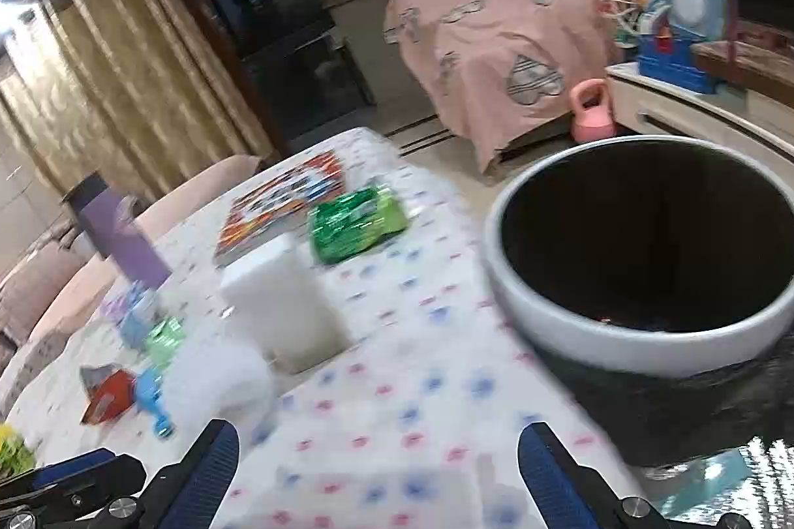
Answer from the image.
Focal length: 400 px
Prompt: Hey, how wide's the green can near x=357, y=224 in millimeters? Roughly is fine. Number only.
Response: 81

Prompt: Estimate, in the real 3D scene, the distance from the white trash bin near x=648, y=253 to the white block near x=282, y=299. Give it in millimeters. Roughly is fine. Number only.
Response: 284

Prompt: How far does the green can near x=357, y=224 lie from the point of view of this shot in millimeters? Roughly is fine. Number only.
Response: 317

